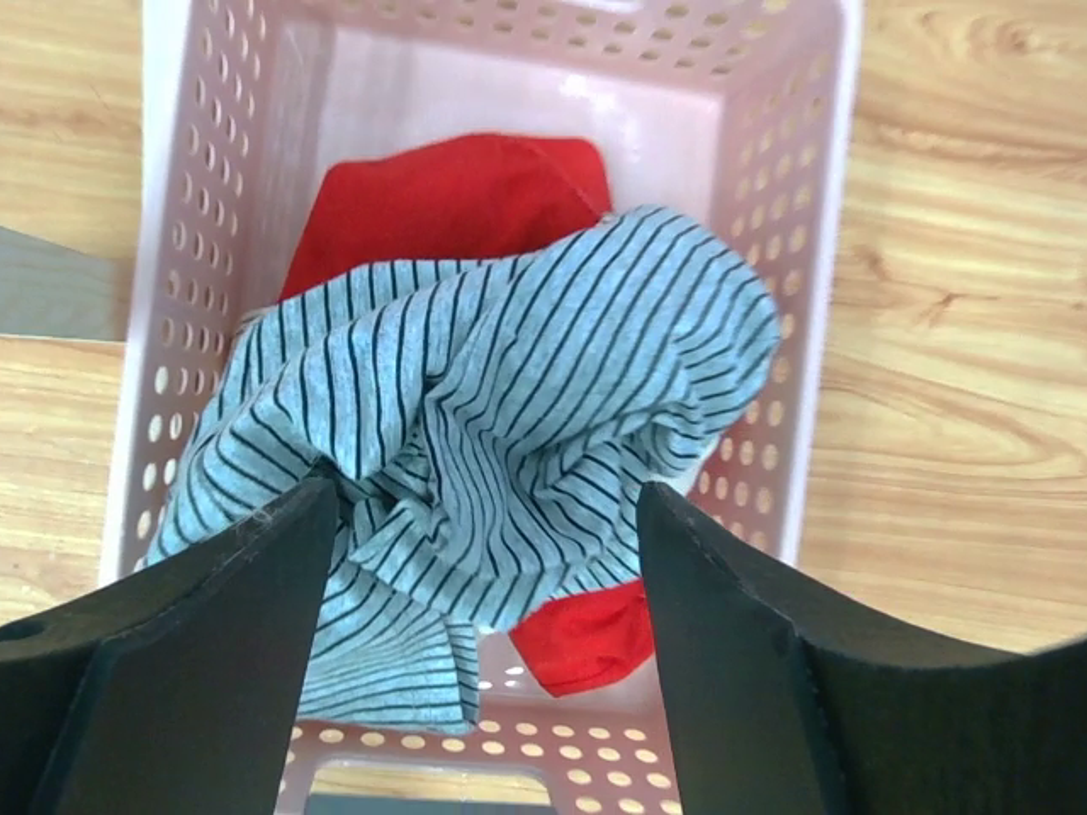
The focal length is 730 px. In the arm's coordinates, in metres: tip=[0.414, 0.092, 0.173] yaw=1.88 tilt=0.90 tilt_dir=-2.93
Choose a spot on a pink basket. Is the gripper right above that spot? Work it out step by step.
Pink basket: pixel (704, 85)
Spot straight below the gripper: (473, 483)
Error right in the picture ≈ 0.100 m
Error up in the picture ≈ 0.155 m
Picture right, in the arm's axes = (cos(yaw), sin(yaw)) = (cos(1.88), sin(1.88)) = (-0.304, 0.953)
Picture up, in the arm's axes = (-sin(yaw), cos(yaw)) = (-0.953, -0.304)
Move = error right × picture right + error up × picture up = 0.100 × (-0.304, 0.953) + 0.155 × (-0.953, -0.304) = (-0.178, 0.048) m
Target = tip + move = (0.414, 0.092) + (-0.178, 0.048) = (0.236, 0.140) m
Distance to move = √((-0.178)² + 0.048²) = 0.184 m
Lined up (within 0.02 m)? 0.184 ≥ 0.02, so no
